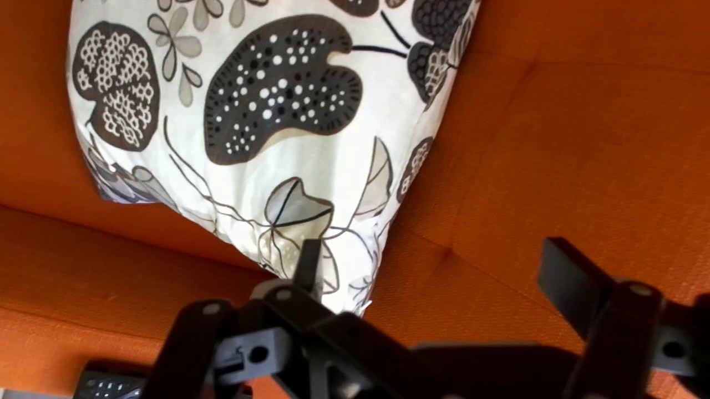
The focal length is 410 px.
For this photo, is the point at x=253, y=157 or the point at x=7, y=80 closer to the camera?
[1] the point at x=253, y=157 [2] the point at x=7, y=80
Answer: [1] the point at x=253, y=157
Tell me how far into the scene the cushion at x=283, y=194 sits, measured from the camera.
[1] 37.1cm [2] 20.4cm
Answer: [1] 37.1cm
How far do you reckon the point at x=581, y=39 is from the cushion at x=283, y=194?
[1] 18.0cm [2] 42.0cm [3] 27.5cm
Answer: [3] 27.5cm
